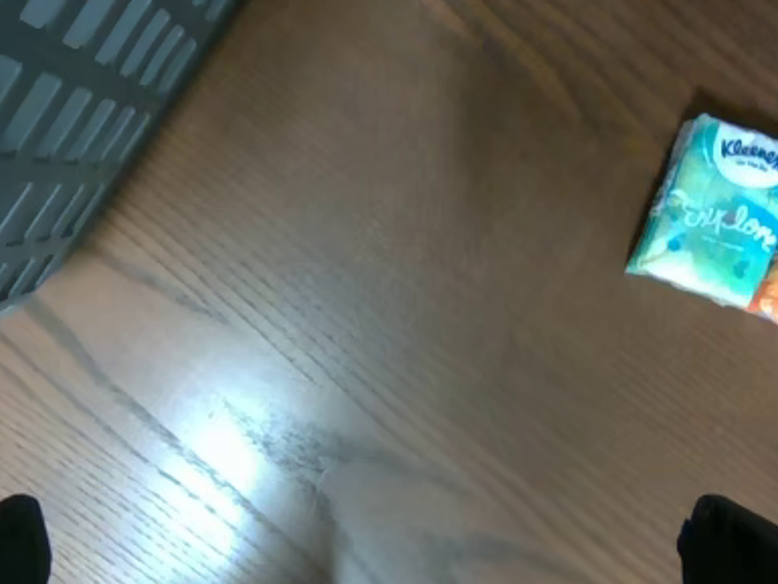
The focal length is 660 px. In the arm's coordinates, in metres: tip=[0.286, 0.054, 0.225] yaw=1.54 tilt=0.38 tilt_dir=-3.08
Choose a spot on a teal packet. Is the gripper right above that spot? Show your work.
Teal packet: pixel (738, 172)
Going straight down, the gripper lands at: (374, 335)
Error right in the image: about 0.157 m
Error up in the image: about 0.078 m
Image right, in the arm's axes = (cos(yaw), sin(yaw)) = (cos(1.54), sin(1.54)) = (0.031, 1.000)
Image up, in the arm's axes = (-sin(yaw), cos(yaw)) = (-1.000, 0.031)
Move = error right * image right + error up * image up = 0.157 * (0.031, 1.000) + 0.078 * (-1.000, 0.031) = (-0.073, 0.159) m
Goal = tip + move = (0.286, 0.054) + (-0.073, 0.159) = (0.213, 0.213) m
Distance to move = sqrt((-0.073)^2 + 0.159^2) = 0.175 m
Lined up (within 0.02 m)? 0.175 >= 0.02, so no
